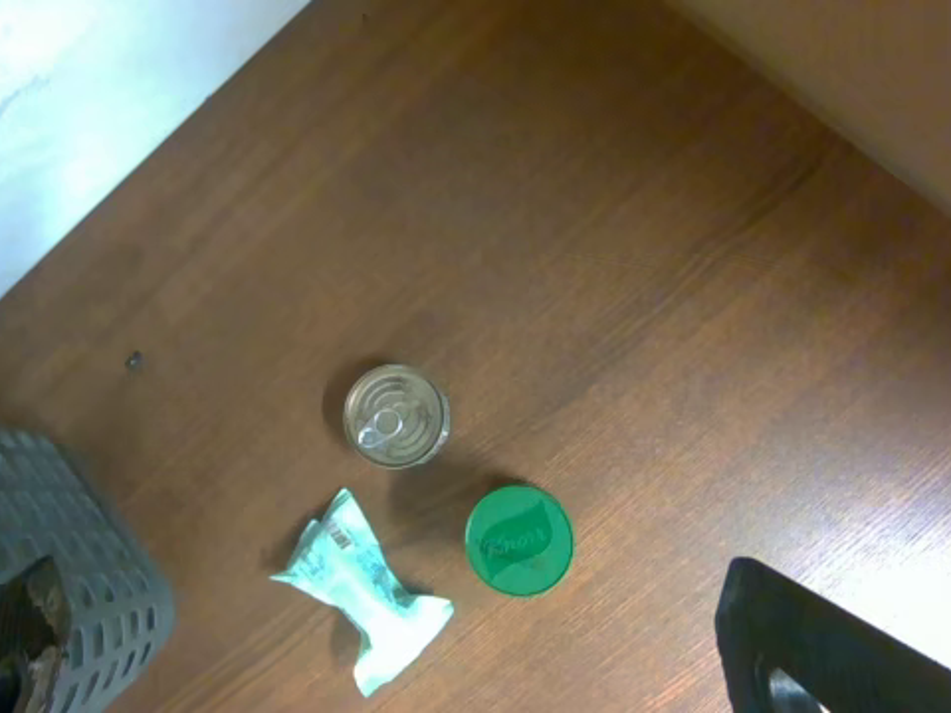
(1) How wide does the metal can seen at (395, 403) measure?
1: 16 cm 2: 8 cm 3: 4 cm
Solution: 2
(2) At what distance from the camera does the green-lidded jar seen at (518, 535) appear?
1: 21 cm 2: 71 cm 3: 39 cm
Solution: 3
(3) Can I get the width of the green-lidded jar seen at (518, 535)?
1: 9 cm 2: 13 cm 3: 19 cm 4: 6 cm
Solution: 4
(4) Kindly provide the distance between the metal can seen at (395, 403) and the green-lidded jar seen at (518, 535).
1: 13 cm 2: 22 cm 3: 37 cm 4: 8 cm
Solution: 1
